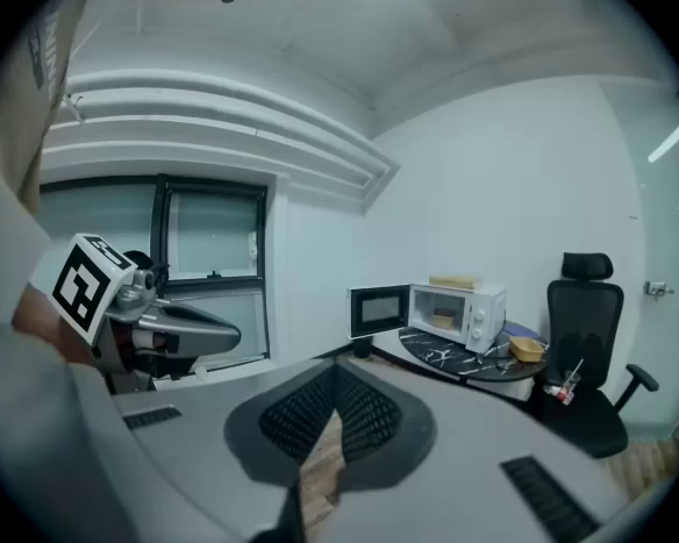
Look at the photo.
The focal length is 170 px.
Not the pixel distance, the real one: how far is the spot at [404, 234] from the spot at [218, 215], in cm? 162.6 cm
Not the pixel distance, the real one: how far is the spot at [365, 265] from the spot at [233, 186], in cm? 149.3 cm
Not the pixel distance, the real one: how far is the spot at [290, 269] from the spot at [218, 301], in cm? 69.7 cm
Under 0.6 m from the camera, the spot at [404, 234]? no
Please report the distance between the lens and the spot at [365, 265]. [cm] 188.8 cm
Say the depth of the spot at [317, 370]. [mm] 96 mm
